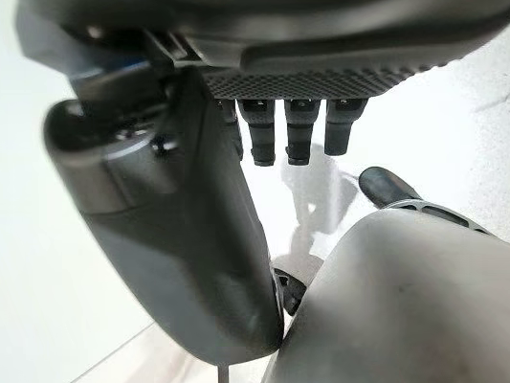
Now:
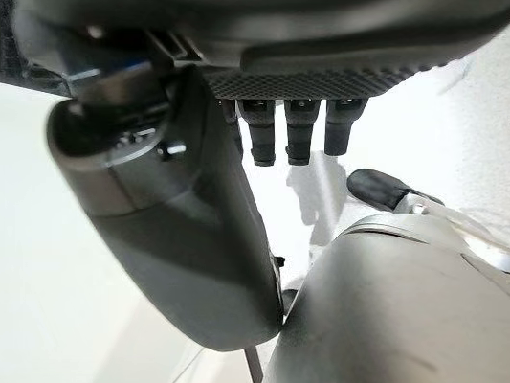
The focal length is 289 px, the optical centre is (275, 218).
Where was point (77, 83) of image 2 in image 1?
on the gripper
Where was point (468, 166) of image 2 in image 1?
[482, 191]
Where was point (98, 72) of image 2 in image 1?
on the gripper
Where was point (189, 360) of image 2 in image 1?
hidden
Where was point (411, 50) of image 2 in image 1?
on the gripper
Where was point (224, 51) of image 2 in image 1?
on the gripper
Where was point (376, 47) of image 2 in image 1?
on the gripper
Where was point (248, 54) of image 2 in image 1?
on the gripper
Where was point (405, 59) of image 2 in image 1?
on the gripper
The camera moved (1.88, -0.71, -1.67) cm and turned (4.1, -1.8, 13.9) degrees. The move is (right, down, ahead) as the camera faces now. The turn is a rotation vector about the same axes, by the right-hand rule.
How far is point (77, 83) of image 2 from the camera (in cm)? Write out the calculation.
Same point in image 1: it moves with the camera, so can't triangulate
Depth by eye: about 4.7 cm
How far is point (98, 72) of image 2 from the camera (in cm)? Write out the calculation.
Same point in image 1: it moves with the camera, so can't triangulate
Depth by eye: about 4.6 cm
